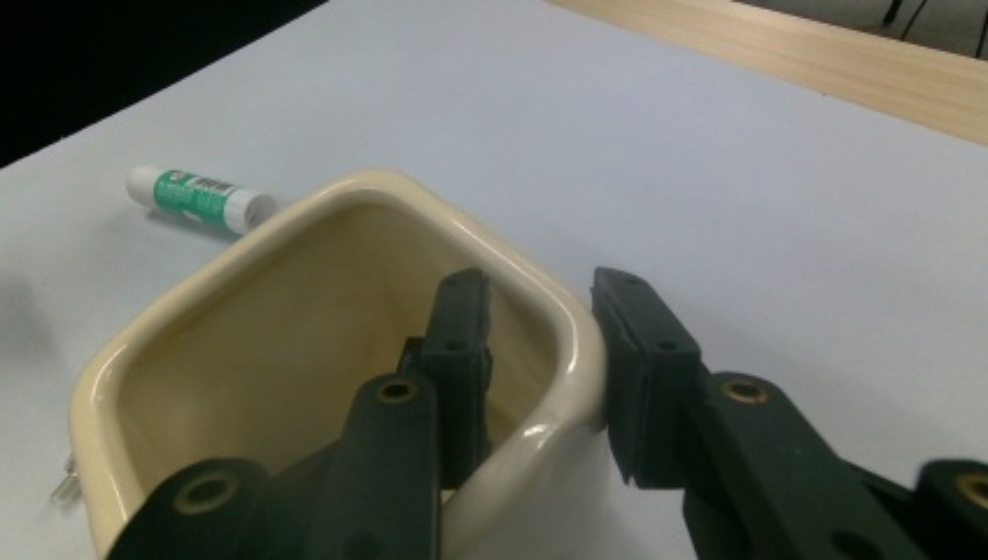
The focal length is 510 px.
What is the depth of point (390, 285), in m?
0.130
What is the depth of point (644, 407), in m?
0.074
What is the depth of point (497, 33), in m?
0.357
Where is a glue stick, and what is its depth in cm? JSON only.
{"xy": [182, 192], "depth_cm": 27.1}
